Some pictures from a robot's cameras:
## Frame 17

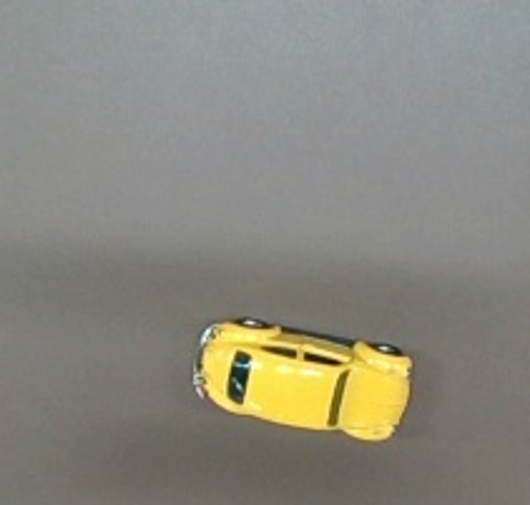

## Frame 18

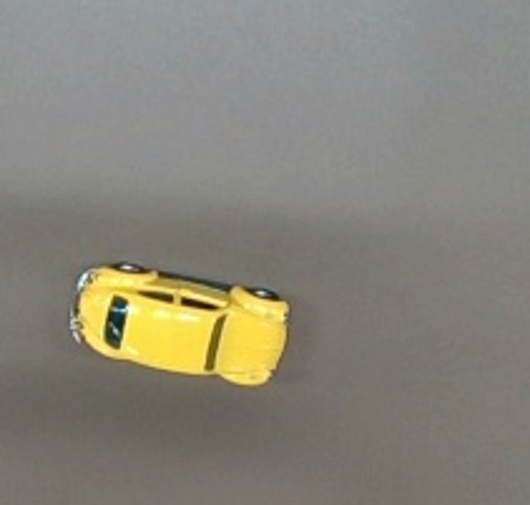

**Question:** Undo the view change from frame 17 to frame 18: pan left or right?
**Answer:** left

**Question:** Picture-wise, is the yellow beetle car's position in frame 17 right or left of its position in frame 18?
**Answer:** right

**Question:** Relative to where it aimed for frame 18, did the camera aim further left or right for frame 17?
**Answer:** left

